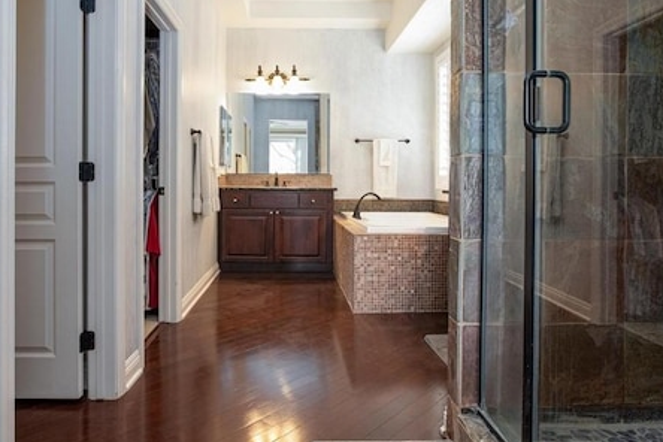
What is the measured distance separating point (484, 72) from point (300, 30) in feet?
12.9

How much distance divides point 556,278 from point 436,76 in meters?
3.97

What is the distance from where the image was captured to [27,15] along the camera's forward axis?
5.97 feet

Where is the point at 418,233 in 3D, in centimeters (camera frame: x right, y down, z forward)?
(61, 8, 344)

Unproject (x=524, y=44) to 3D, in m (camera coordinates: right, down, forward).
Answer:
(0.60, -0.55, 1.49)

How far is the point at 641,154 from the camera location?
76.8 inches

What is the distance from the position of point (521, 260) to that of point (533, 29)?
71cm

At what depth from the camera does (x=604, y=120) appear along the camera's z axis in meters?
1.90

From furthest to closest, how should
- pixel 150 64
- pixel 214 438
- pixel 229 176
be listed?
1. pixel 229 176
2. pixel 150 64
3. pixel 214 438

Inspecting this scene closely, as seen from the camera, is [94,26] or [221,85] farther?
[221,85]

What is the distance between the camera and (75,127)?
1.86 m

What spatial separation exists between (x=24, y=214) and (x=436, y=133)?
13.9 feet

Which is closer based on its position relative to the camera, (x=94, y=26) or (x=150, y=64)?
(x=94, y=26)

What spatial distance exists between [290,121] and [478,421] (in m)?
4.05

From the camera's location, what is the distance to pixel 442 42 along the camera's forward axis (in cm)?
484

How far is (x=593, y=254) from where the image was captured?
6.23 feet

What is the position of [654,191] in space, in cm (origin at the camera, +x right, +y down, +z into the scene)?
(126, -12, 196)

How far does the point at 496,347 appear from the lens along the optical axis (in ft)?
5.44

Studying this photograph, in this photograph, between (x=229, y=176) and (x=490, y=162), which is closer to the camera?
(x=490, y=162)

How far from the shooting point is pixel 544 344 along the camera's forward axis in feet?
5.00

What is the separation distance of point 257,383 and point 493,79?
1620mm

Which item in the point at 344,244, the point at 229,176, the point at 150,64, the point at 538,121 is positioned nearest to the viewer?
the point at 538,121

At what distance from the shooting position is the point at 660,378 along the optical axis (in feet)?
6.29
